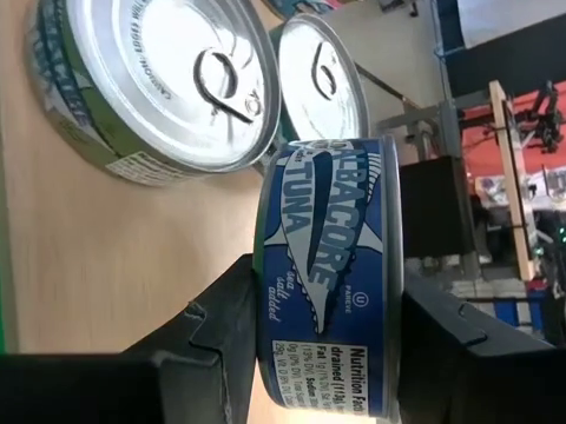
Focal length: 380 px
What depth would a depth sensor at the camera report for the surface at <209, 315> in centimeters? Number only. Answer: 7.0
What's the spatial distance between the surface at <564, 173> and the surface at <56, 222> in centimeters? Number only. Answer: 457.1
So how far is the surface at <521, 271> from the surface at <204, 169> in centimeters? Number only. Answer: 258.8
Tell me the distance between the camera and the surface at <390, 101>. Report lengths in centimeters. Number only. Answer: 312.1
Quick check: how far is the surface at <390, 101> from the surface at <93, 207> in centimeters? Number only. Answer: 326.6
please estimate depth for the surface at <204, 169>
Report lengths in centimeters. Number only. Answer: 12.4
does the surface at <93, 207> sit closer to the lens than the surface at <564, 173> does Answer: Yes.
depth check: the surface at <56, 222> beyond the surface at <521, 271>? Answer: No.
